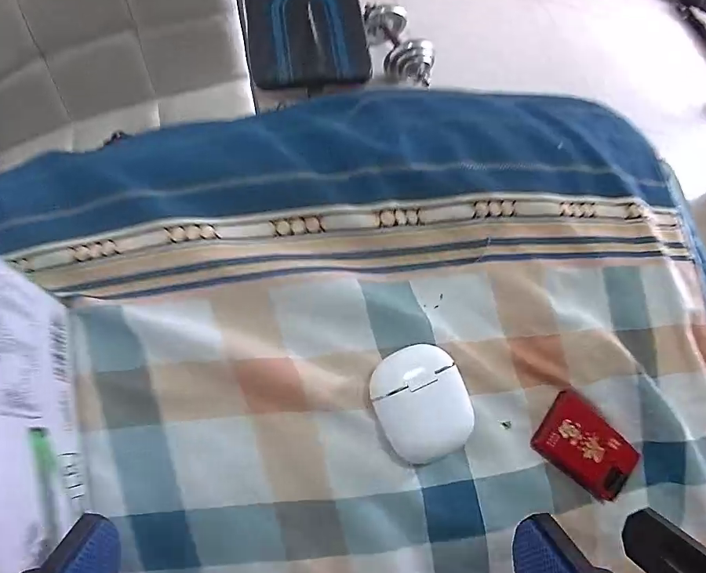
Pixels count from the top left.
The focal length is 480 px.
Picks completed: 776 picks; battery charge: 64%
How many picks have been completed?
A total of 776 picks have been completed.
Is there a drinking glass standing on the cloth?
No, there is no drinking glass on the cloth.
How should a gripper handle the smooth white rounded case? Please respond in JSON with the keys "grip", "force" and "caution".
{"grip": "close the fingers on opposite sides of the case", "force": "gentle but firm", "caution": "the smooth surface may slip, and the lid should be kept shut"}
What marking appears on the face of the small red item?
A gold-coloured decorative design
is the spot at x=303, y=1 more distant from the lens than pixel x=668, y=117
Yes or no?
no
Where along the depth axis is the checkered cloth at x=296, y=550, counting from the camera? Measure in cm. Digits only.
20.4
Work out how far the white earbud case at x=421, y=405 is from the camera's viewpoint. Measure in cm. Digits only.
21.6
